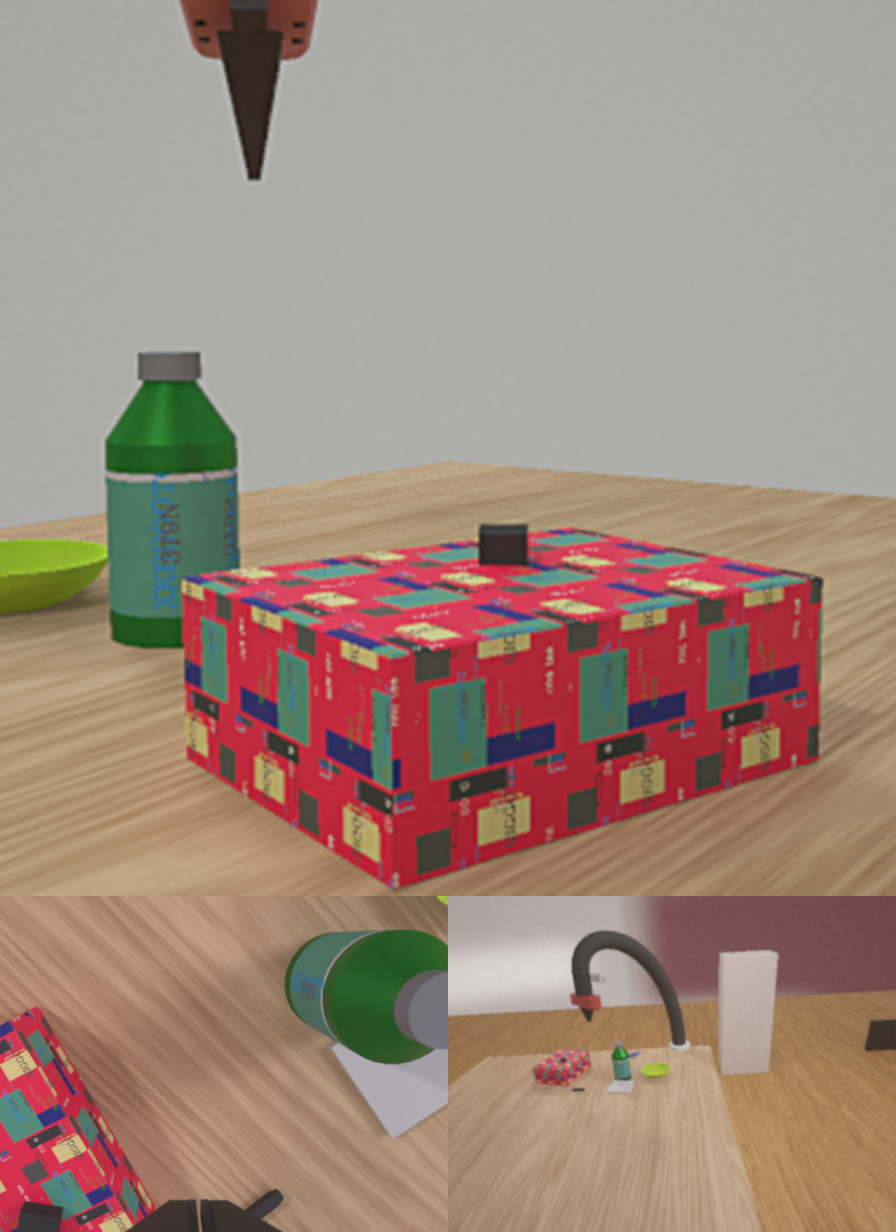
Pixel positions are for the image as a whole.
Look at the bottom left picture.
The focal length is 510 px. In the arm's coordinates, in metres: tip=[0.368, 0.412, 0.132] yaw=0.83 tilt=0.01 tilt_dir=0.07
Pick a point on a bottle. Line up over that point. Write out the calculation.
Bottle: at (381, 992)
Going straight down, the gripper lands at: (177, 1046)
Offset right in the image ≈ 0.083 m
Offset up in the image ≈ 0.047 m
Image right, in the arm's axes = (cos(yaw), sin(yaw)) = (cos(0.83), sin(0.83)) = (0.675, 0.738)
Image up, in the arm's axes = (-sin(yaw), cos(yaw)) = (-0.738, 0.675)
Move = offset right × image right + offset up × image up = 0.083 × (0.675, 0.738) + 0.047 × (-0.738, 0.675) = (0.021, 0.093) m
New position = tip + move = (0.368, 0.412) + (0.021, 0.093) = (0.389, 0.505) m
Length of the move = √(0.021² + 0.093²) = 0.095 m
Already lined up (within 0.02 m)? 0.095 ≥ 0.02, so no
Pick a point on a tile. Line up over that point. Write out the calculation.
Tile: at (407, 1084)
Going straight down, the gripper lands at: (177, 1046)
Offset right in the image ≈ 0.153 m
Offset up in the image ≈ -0.025 m
Image right, in the arm's axes = (cos(yaw), sin(yaw)) = (cos(0.83), sin(0.83)) = (0.675, 0.738)
Image up, in the arm's axes = (-sin(yaw), cos(yaw)) = (-0.738, 0.675)
Move = offset right × image right + offset up × image up = 0.153 × (0.675, 0.738) + (-0.025) × (-0.738, 0.675) = (0.122, 0.096) m
New position = tip + move = (0.368, 0.412) + (0.122, 0.096) = (0.490, 0.508) m
Length of the move = √(0.122² + 0.096²) = 0.155 m
Already lined up (within 0.02 m)? 0.155 ≥ 0.02, so no
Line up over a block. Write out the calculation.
Block: at (39, 1217)
Going straight down, the gripper lands at: (177, 1046)
Offset right in the image ≈ -0.078 m
Offset up in the image ≈ -0.082 m
Image right, in the arm's axes = (cos(yaw), sin(yaw)) = (cos(0.83), sin(0.83)) = (0.675, 0.738)
Image up, in the arm's axes = (-sin(yaw), cos(yaw)) = (-0.738, 0.675)
Move = offset right × image right + offset up × image up = -0.078 × (0.675, 0.738) + (-0.082) × (-0.738, 0.675) = (0.008, -0.113) m
New position = tip + move = (0.368, 0.412) + (0.008, -0.113) = (0.376, 0.299) m
Length of the move = √(0.008² + (-0.113)²) = 0.113 m
Already lined up (within 0.02 m)? 0.113 ≥ 0.02, so no
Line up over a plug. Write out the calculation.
Plug: at (266, 1203)
Going straight down, the gripper lands at: (177, 1046)
Offset right in the image ≈ 0.062 m
Offset up in the image ≈ -0.110 m
Image right, in the arm's axes = (cos(yaw), sin(yaw)) = (cos(0.83), sin(0.83)) = (0.675, 0.738)
Image up, in the arm's axes = (-sin(yaw), cos(yaw)) = (-0.738, 0.675)
Move = offset right × image right + offset up × image up = 0.062 × (0.675, 0.738) + (-0.110) × (-0.738, 0.675) = (0.123, -0.028) m
New position = tip + move = (0.368, 0.412) + (0.123, -0.028) = (0.491, 0.384) m
Length of the move = √(0.123² + (-0.028)²) = 0.126 m
Already lined up (within 0.02 m)? 0.126 ≥ 0.02, so no
